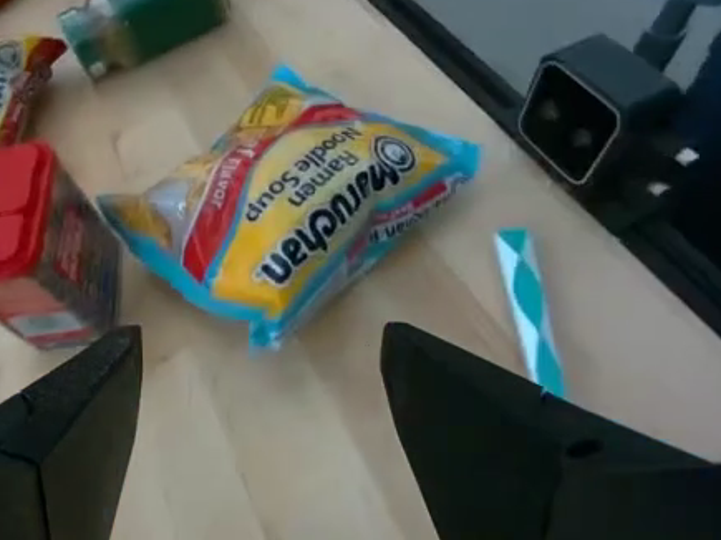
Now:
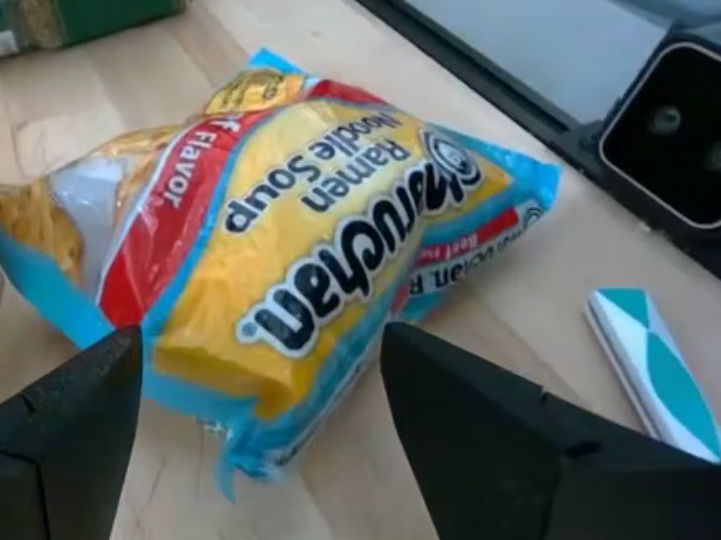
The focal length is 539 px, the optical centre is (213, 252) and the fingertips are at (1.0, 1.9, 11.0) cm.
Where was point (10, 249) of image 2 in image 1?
[130, 235]
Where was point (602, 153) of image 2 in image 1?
[520, 129]
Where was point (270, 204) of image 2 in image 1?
[269, 204]
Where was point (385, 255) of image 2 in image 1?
[337, 227]
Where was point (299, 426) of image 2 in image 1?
[284, 322]
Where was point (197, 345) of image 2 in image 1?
[232, 284]
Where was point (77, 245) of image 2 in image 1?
[167, 232]
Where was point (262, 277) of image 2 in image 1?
[264, 246]
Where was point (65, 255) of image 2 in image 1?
[162, 238]
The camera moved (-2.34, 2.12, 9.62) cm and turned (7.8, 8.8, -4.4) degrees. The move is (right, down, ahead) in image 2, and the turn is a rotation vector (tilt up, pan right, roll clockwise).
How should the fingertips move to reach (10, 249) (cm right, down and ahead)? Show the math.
Same point in image 1: (130, 235)
Lens distortion: small
Without the rotation = (130, 235) rotated by (-7.8, -8.8, 4.4) degrees = (41, 300)
Parallax in y = 300 − 249 = 51 px
Pixels from centre = 300 − 252 = 48 px
Depth = (focal length × move down − pixels from centre × move ahead) ÷ parallax = (539 × 2.12 − 48 × 9.62) ÷ 51 = (1142.68 − 461.76) ÷ 51 = 680.92 ÷ 51 = 13.4 cm
Right of the camera = (x − centre x) × depth ÷ focal length = (10 − 213) × 13.4 ÷ 539 = -5.0 cm
Down from the camera = (y − centre y) × depth ÷ focal length = (249 − 252) × 13.4 ÷ 539 = -0.1 cm
Offset = (right, down, depth) − fingertips = (-5.0, -0.1, 13.4) − (1.0, 1.9, 11.0) = (-6.0, -2.0, 2.4) cm
Between the fingers? no
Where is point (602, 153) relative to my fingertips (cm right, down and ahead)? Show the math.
Same point in image 1: (520, 129)
Lens distortion: small
Without the rotation = (520, 129) rotated by (-7.8, -8.8, 4.4) degrees = (419, 229)
Parallax in x = 419 − 602 = -183 px
Pixels from centre = 419 − 213 = 206 px
Depth = (focal length × move right − pixels from centre × move ahead) ÷ parallax = (539 × (-2.34) − 206 × 9.62) ÷ (-183) = (-1261.26 − 1981.72) ÷ (-183) = -3242.98 ÷ (-183) = 17.7 cm
Right of the camera = (x − centre x) × depth ÷ focal length = (602 − 213) × 17.7 ÷ 539 = 12.8 cm
Down from the camera = (y − centre y) × depth ÷ focal length = (153 − 252) × 17.7 ÷ 539 = -3.3 cm
Offset = (right, down, depth) − fingertips = (12.8, -3.3, 17.7) − (1.0, 1.9, 11.0) = (11.8, -5.2, 6.7) cm
Between the fingers? no
